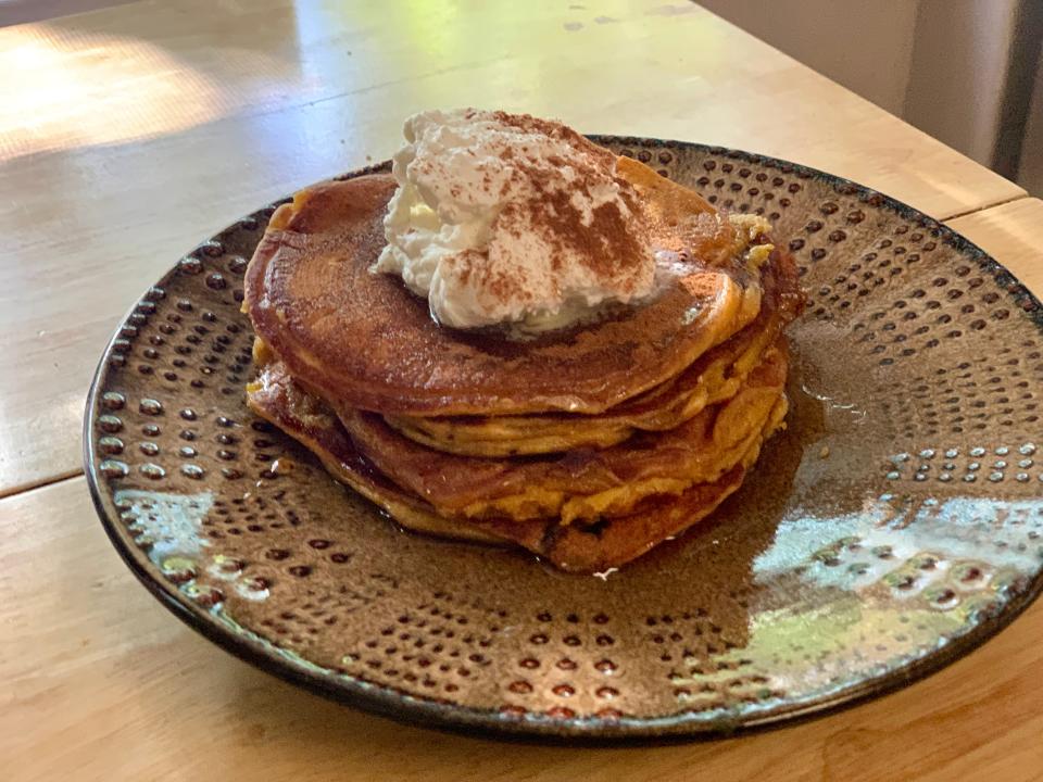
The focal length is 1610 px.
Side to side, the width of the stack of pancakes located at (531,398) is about 13.1 centimeters.
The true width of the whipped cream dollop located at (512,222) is 6.7 centimeters.
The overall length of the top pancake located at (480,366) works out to 12.6 centimeters.
